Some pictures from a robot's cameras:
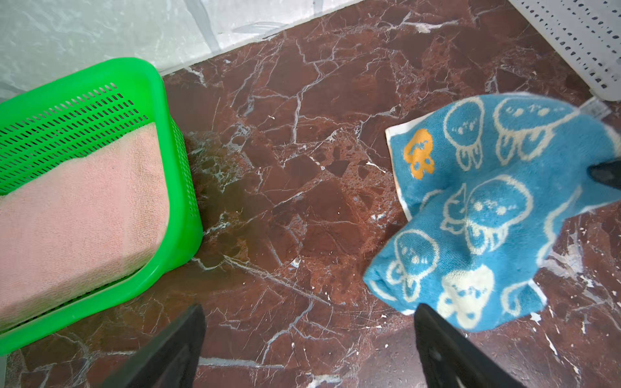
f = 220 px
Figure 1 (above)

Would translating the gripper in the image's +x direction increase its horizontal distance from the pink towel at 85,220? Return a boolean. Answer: true
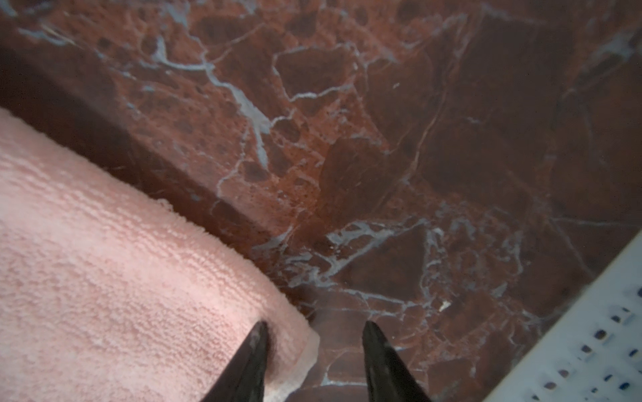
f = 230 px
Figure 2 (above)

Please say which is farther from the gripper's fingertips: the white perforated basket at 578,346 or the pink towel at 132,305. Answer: the white perforated basket
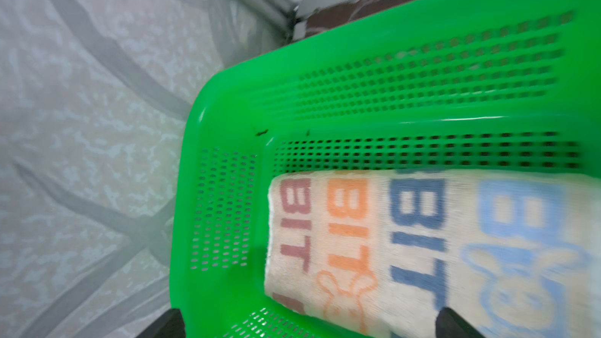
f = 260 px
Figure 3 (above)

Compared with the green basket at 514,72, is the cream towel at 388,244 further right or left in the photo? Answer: left
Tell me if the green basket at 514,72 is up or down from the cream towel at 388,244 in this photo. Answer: up
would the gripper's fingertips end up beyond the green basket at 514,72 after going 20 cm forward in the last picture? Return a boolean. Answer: true
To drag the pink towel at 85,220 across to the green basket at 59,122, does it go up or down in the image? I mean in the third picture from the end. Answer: up
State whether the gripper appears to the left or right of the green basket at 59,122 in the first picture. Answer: right
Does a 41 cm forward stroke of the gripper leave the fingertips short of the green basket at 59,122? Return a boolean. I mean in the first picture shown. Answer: false
